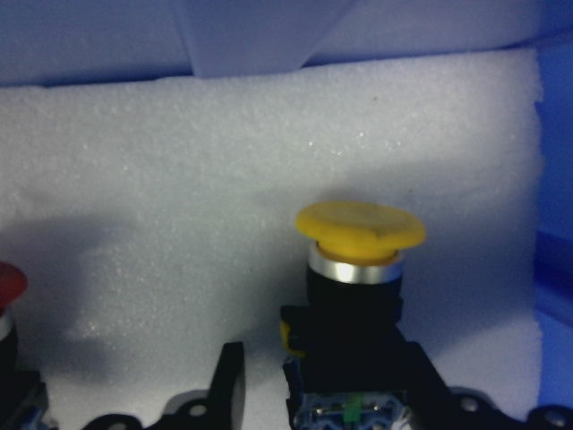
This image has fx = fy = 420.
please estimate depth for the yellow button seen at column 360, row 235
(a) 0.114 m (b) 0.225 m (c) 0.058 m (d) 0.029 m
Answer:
(a)
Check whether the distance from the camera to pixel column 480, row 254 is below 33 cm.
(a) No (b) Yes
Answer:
(b)
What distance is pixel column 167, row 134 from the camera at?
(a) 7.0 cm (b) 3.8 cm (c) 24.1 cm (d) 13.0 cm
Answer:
(d)
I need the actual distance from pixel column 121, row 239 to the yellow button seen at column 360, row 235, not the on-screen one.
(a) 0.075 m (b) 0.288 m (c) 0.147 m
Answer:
(a)
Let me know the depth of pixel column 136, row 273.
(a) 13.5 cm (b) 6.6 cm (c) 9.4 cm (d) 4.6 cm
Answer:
(a)
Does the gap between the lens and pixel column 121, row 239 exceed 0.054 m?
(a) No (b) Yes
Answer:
(b)
